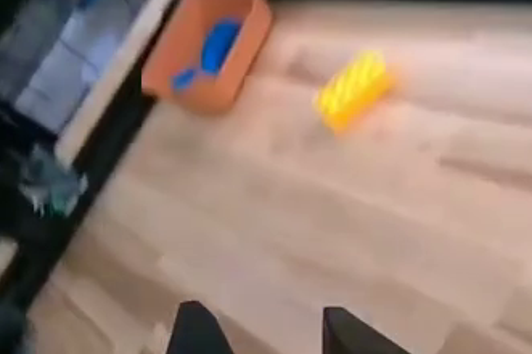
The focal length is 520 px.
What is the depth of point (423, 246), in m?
0.364
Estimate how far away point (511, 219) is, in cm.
33.6
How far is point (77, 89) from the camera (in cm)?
278.8
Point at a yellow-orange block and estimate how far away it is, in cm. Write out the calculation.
Position in the image: (357, 86)
Endpoints: (324, 116), (383, 62)
Size in the image = √((383 - 324)² + (116 - 62)²) = 80 px
Physical size ≈ 6.6 cm
Depth = focal length · physical size / size in the image = 520 · 6.6 / 80 = 42.9 cm
